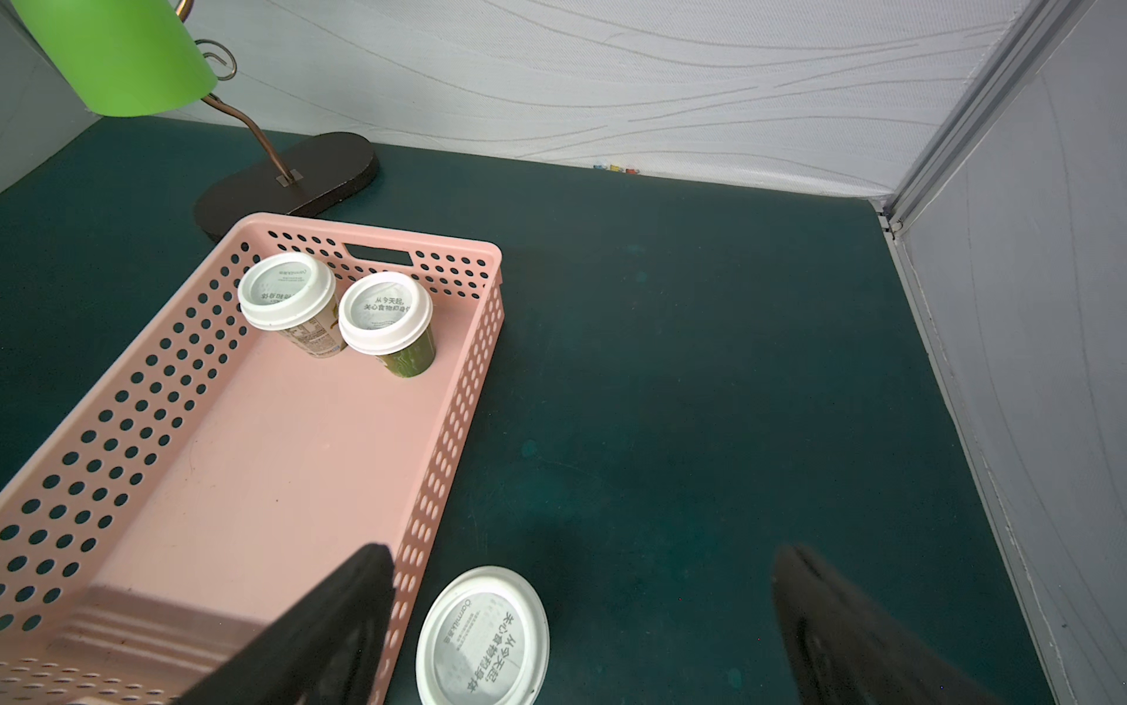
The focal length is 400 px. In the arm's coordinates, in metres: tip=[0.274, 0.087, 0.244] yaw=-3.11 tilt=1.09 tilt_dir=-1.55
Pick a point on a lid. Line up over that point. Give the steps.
Lid: pixel (483, 640)
Spot straight below the gripper: (570, 625)
Gap right in the picture ≈ -0.048 m
Gap up in the picture ≈ -0.010 m
Picture right, in the arm's axes = (cos(yaw), sin(yaw)) = (cos(-3.11), sin(-3.11)) = (-1.000, -0.032)
Picture up, in the arm's axes = (-sin(yaw), cos(yaw)) = (0.032, -1.000)
Move = gap right * picture right + gap up * picture up = -0.048 * (-1.000, -0.032) + (-0.010) * (0.032, -1.000) = (0.048, 0.012) m
Goal = tip + move = (0.274, 0.087) + (0.048, 0.012) = (0.322, 0.099) m
Length of the move = sqrt(0.048^2 + 0.012^2) = 0.049 m
Lined up before the move (within 0.02 m)? 0.049 >= 0.02, so no
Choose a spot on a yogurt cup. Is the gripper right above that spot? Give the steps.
Yogurt cup: pixel (385, 304)
Spot straight below the gripper: (570, 625)
Gap right in the picture ≈ -0.163 m
Gap up in the picture ≈ 0.210 m
Picture right, in the arm's axes = (cos(yaw), sin(yaw)) = (cos(-3.11), sin(-3.11)) = (-1.000, -0.032)
Picture up, in the arm's axes = (-sin(yaw), cos(yaw)) = (0.032, -1.000)
Move = gap right * picture right + gap up * picture up = -0.163 * (-1.000, -0.032) + 0.210 * (0.032, -1.000) = (0.170, -0.205) m
Goal = tip + move = (0.274, 0.087) + (0.170, -0.205) = (0.444, -0.118) m
Length of the move = sqrt(0.170^2 + (-0.205)^2) = 0.266 m
Lined up (within 0.02 m)? 0.266 >= 0.02, so no
